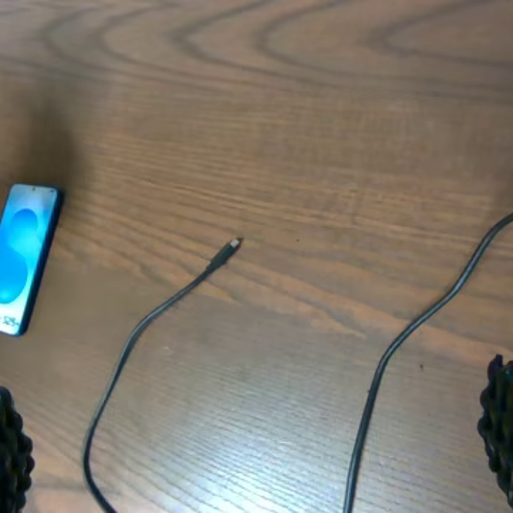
**Question:** Would the gripper still be short of the phone after advancing 7 inches in the direction it points? (Y/N)
**Answer:** Y

**Question:** How much do the fingers need to go left or right to get in line with the phone?
**Answer:** left by 9.3 inches

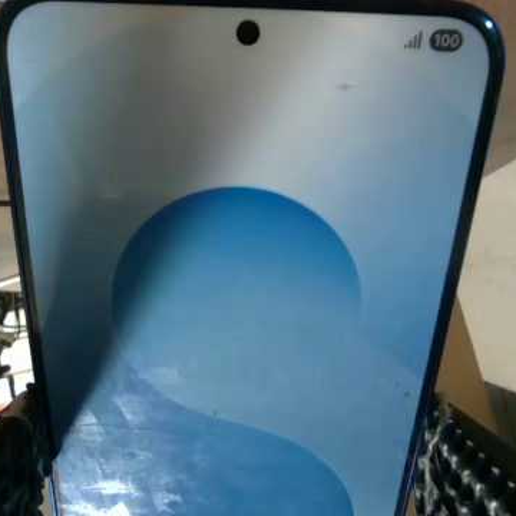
**Question:** How much do the fingers need to go left or right to get in line with the phone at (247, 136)?
**Answer:** right by 0.1 inches

